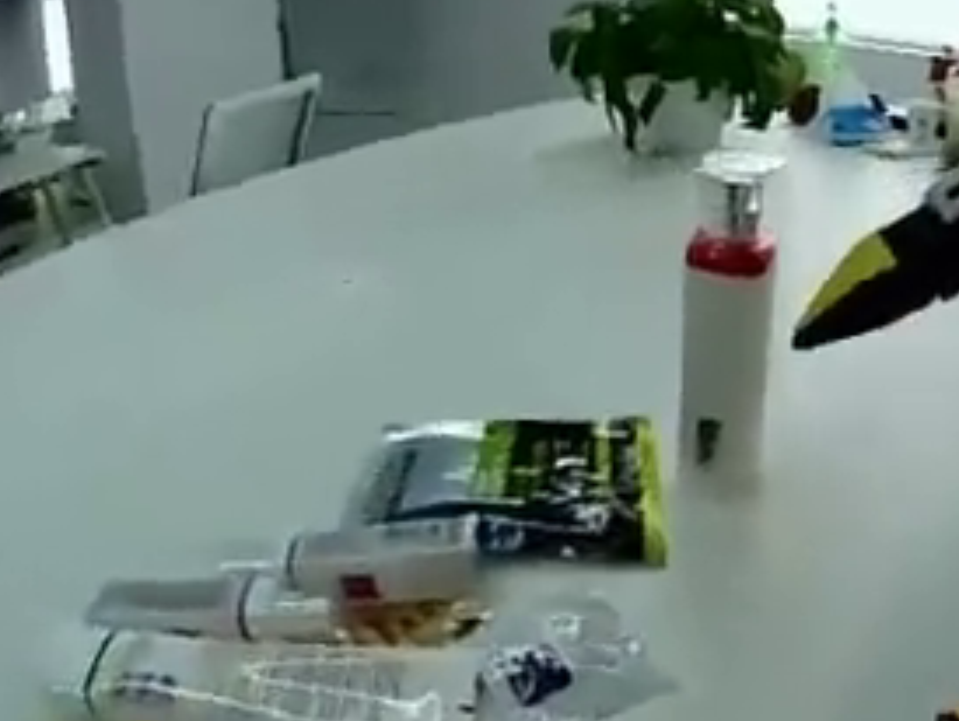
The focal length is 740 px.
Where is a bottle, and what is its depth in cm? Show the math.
Position in the image: (733, 250)
Opposite edges: (682, 312), (773, 316)
Span in pixels = √((773 - 682)² + (316 - 312)²) = 91 px
Physical span ≈ 4.2 cm
Distance = focal length × physical span / span in pixels = 740 × 4.2 / 91 = 34.2 cm
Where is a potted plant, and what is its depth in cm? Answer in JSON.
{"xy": [684, 50], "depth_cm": 94.5}
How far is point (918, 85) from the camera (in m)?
2.092
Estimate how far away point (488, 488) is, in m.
0.378
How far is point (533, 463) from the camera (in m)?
0.398
